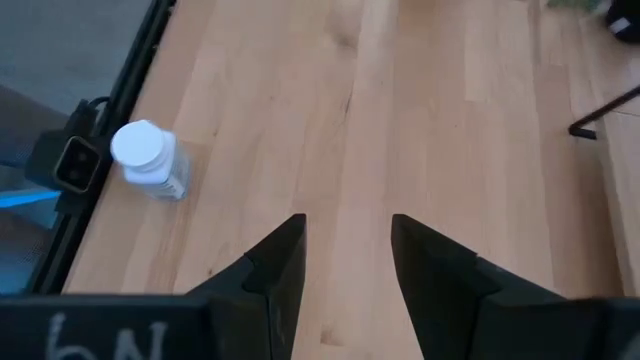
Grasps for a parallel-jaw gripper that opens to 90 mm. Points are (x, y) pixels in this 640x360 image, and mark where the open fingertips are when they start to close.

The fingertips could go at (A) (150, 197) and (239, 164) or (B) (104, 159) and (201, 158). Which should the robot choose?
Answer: B

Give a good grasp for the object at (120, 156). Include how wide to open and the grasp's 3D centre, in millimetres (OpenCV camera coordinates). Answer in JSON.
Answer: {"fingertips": [[117, 189], [189, 134]], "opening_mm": 75, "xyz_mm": [-143, -16, 285]}

